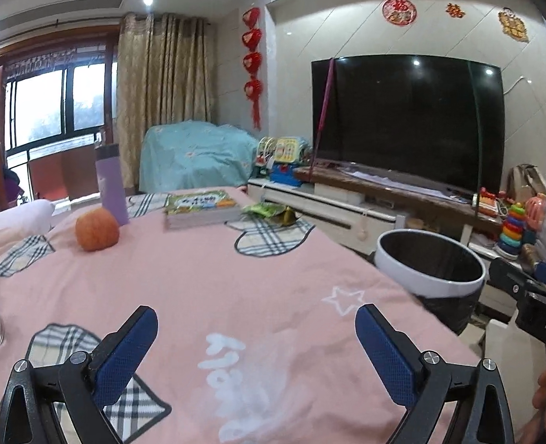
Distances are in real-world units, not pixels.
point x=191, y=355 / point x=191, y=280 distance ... 13.0 centimeters.
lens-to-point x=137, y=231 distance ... 46.1 centimeters.
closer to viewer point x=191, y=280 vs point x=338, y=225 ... Point x=191, y=280.
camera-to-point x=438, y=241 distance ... 39.4 centimeters.
